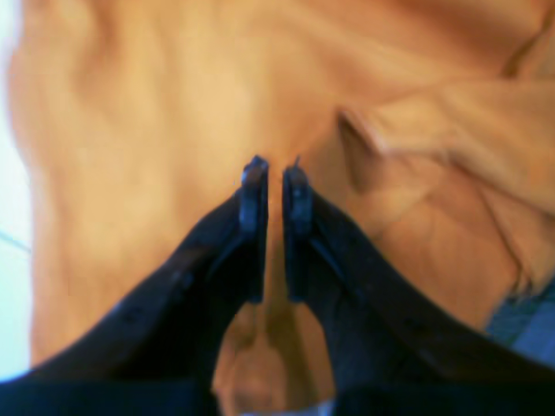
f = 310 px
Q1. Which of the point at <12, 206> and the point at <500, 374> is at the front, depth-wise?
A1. point at <500, 374>

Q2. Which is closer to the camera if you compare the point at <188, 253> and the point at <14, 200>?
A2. point at <188, 253>

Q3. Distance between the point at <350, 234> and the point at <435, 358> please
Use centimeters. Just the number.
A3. 3.6

